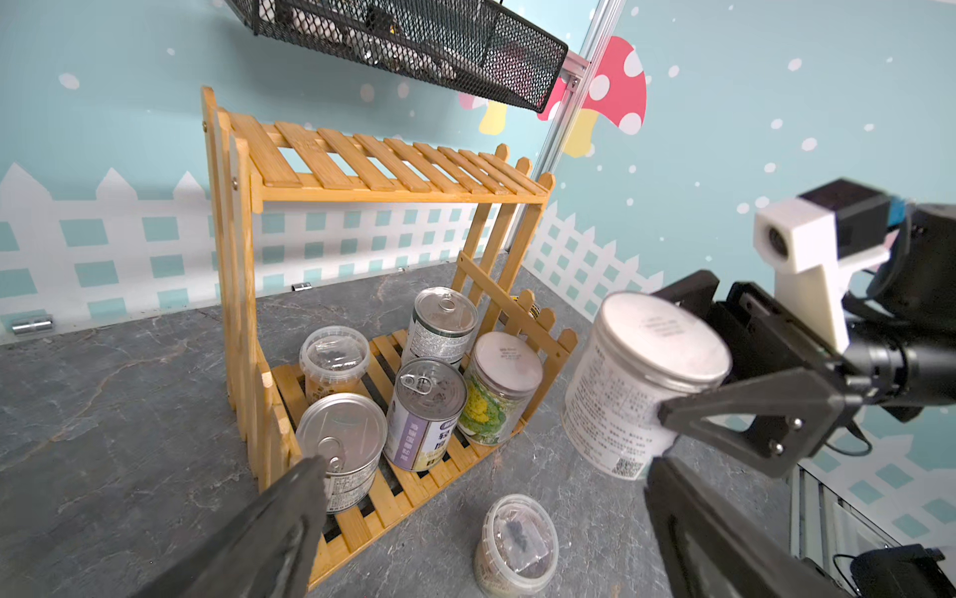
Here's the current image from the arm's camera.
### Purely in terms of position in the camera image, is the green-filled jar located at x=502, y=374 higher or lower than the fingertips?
Higher.

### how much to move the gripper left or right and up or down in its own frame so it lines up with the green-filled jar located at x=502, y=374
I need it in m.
Right 0.021 meters, down 0.153 meters.

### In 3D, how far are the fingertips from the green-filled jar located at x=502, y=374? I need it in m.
0.271 meters.

